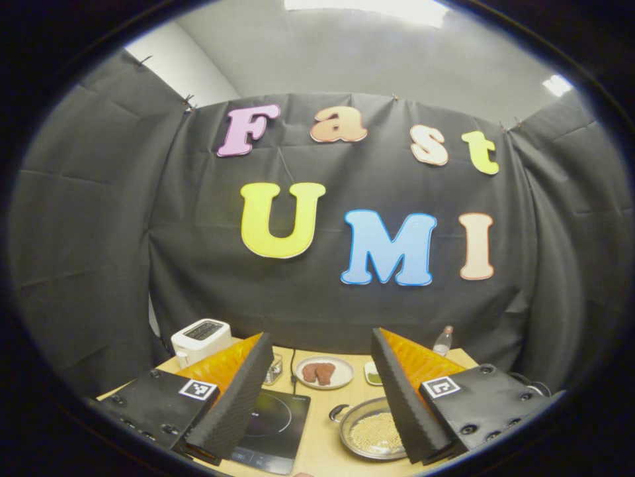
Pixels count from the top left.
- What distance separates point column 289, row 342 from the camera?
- Its depth is about 817mm.
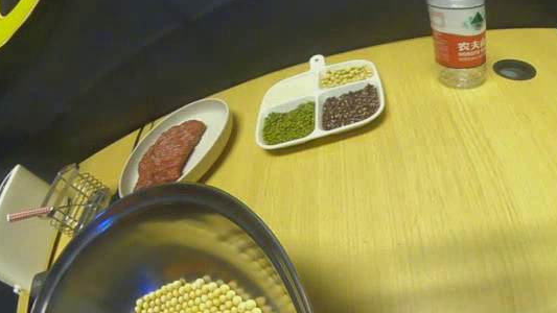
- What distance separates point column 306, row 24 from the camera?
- Its depth is about 498mm.
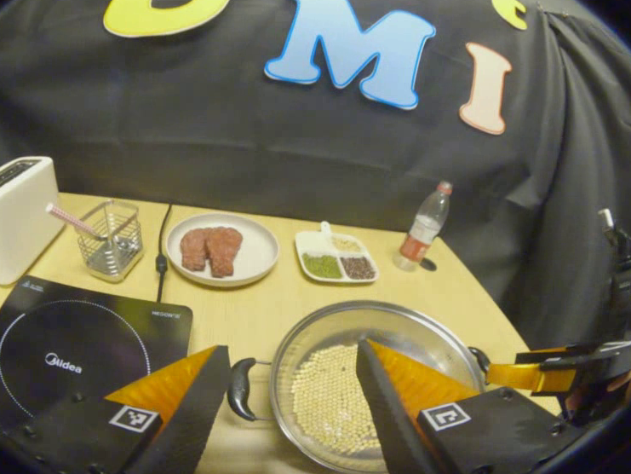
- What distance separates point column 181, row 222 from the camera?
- Its depth is about 511mm.
